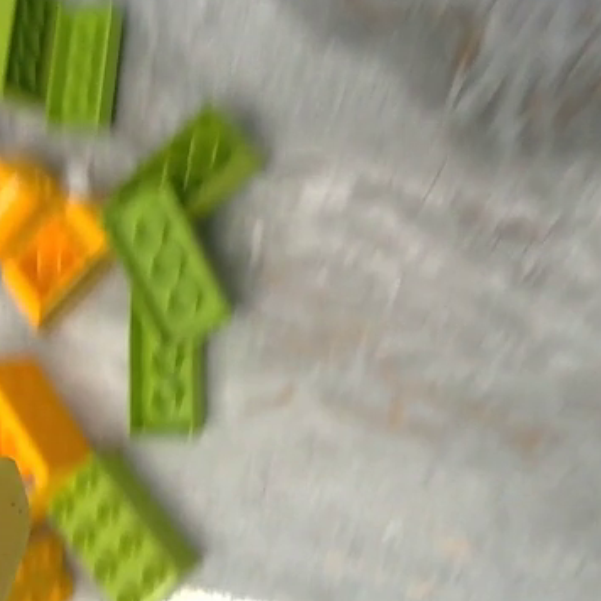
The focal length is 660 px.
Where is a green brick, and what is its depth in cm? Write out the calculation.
Pixel: (127, 542)
Edges: (73, 474), (166, 595)
Size in the image = sqrt((166 - 73)^2 + (595 - 474)^2) = 153 px
Real size: about 6.3 cm
Depth = focal length * real size / size in the image = 660 * 6.3 / 153 = 27.2 cm
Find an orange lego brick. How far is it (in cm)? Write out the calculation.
Pixel: (63, 252)
Edges: (15, 300), (98, 218)
Size in the image = sqrt((98 - 15)^2 + (300 - 218)^2) = 117 px
Real size: about 5.5 cm
Depth = focal length * real size / size in the image = 660 * 5.5 / 117 = 31.0 cm
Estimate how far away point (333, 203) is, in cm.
28.3
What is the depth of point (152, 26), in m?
0.326
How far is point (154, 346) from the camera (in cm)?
28.7
